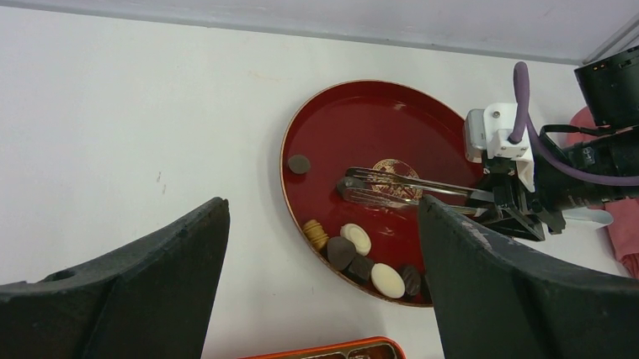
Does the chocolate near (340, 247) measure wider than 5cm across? No.
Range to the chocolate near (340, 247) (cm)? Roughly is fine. 37cm.
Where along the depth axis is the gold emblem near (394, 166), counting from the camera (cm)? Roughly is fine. 47cm.
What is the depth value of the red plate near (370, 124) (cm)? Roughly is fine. 49cm.
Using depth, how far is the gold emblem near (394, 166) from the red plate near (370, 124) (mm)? 68mm.
